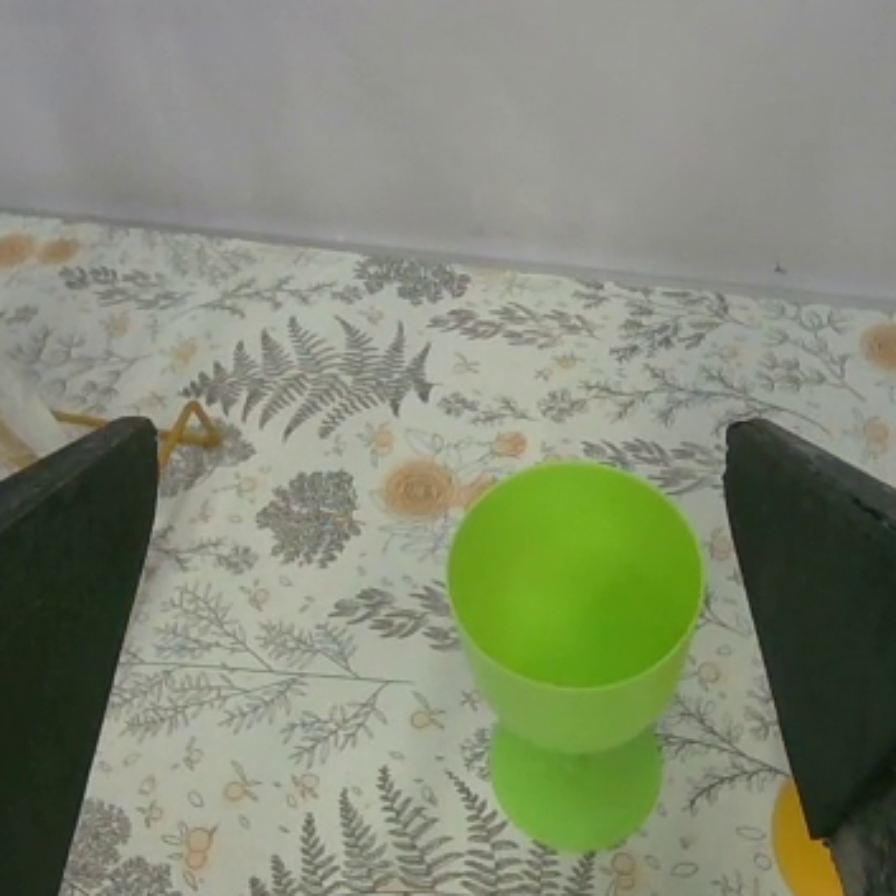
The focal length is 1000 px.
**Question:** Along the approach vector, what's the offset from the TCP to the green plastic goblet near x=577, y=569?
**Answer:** 8.5 cm

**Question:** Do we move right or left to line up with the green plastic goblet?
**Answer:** right

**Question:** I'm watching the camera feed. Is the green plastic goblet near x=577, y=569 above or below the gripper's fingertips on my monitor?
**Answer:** below

